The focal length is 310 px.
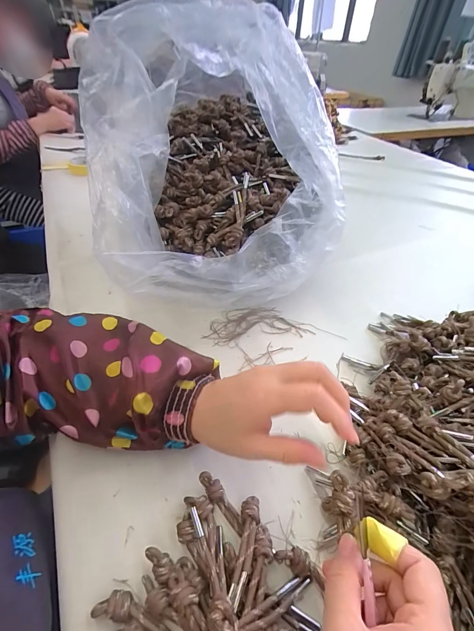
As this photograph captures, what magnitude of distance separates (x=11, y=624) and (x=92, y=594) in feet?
0.16

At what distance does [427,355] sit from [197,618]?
33.7cm

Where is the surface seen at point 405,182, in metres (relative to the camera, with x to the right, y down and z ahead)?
(0.513, -0.406, 0.961)

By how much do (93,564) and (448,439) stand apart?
306 millimetres

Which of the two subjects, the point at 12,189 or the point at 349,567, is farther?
the point at 12,189

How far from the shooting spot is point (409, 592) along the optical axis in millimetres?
163

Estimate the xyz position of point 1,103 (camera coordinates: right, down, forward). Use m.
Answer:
(-0.863, -0.774, 1.163)

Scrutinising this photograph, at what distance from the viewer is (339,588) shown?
0.17 meters

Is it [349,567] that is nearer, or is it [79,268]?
[349,567]

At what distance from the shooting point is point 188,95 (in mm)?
534

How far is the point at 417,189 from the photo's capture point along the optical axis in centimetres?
93.4

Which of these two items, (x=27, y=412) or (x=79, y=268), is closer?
(x=27, y=412)

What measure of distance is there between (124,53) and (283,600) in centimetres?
54.4

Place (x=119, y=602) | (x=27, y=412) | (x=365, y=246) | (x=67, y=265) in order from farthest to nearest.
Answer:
(x=365, y=246), (x=67, y=265), (x=27, y=412), (x=119, y=602)

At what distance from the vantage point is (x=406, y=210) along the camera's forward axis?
0.74 metres

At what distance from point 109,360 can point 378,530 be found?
0.837 feet

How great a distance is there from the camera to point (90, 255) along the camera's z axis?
0.54 metres

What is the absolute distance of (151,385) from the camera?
0.24 meters

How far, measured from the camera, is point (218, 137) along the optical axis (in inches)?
20.11

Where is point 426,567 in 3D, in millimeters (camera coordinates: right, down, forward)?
(107, 142, 170)

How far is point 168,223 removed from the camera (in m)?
0.45

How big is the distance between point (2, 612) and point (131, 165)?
0.39 meters

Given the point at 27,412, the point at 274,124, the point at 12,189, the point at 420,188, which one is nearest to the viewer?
the point at 27,412
